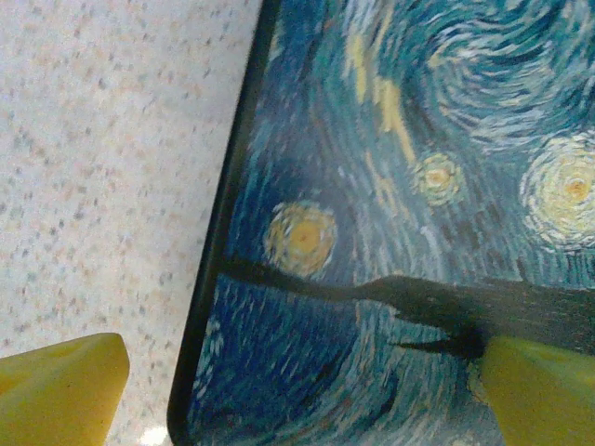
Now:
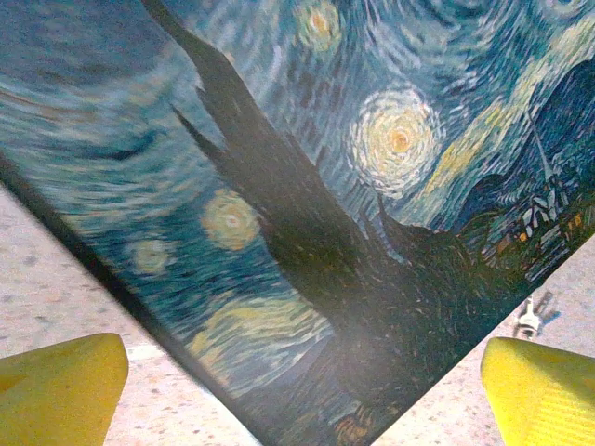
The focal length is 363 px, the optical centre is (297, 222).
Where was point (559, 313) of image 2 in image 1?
out of view
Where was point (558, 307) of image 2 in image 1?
out of view
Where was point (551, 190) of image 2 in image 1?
out of view
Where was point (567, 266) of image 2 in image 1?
out of view
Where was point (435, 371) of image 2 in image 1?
out of view
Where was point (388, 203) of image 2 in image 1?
out of view
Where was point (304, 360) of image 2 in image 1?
out of view
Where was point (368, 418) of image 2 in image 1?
out of view
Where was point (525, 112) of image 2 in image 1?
out of view
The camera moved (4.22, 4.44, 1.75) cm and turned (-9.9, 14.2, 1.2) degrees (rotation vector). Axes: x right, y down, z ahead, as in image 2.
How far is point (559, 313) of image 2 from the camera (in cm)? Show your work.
Match in image 1: out of view, so can't triangulate
Depth ≈ 30.0 cm
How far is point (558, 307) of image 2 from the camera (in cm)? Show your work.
Match in image 1: out of view, so can't triangulate
Depth ≈ 29.7 cm
